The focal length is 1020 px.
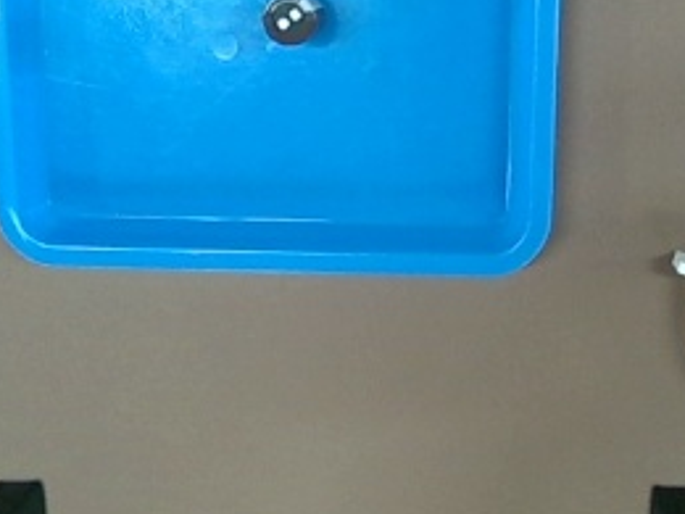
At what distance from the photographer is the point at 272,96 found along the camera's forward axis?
61.9cm

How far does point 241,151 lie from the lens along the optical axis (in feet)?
2.068

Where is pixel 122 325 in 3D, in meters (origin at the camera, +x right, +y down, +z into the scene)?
(-0.139, 0.042, 0.670)

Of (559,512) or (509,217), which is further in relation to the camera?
(559,512)

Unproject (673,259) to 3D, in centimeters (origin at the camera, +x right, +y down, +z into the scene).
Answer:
(20.5, 0.1, 62.2)

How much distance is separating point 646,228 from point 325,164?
0.659 feet

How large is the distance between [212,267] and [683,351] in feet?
0.974

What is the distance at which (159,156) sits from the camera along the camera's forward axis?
25.07 inches

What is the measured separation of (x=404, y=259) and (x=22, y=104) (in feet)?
0.811

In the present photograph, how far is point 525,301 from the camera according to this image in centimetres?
63.8

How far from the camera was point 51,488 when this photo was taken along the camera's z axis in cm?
70.7

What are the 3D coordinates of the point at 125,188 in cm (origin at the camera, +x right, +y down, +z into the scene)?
(-13.4, -4.4, 64.5)

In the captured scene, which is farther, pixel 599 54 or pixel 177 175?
pixel 177 175

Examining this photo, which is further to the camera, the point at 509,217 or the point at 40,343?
the point at 40,343

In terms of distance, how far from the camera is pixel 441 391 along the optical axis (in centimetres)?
65.9

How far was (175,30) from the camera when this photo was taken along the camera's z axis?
61.4 centimetres

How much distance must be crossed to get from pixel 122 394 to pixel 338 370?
142mm

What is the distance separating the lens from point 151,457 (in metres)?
0.693

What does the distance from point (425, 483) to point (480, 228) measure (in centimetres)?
17.6

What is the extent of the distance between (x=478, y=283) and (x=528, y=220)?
60mm

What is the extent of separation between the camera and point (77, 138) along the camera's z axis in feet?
2.095
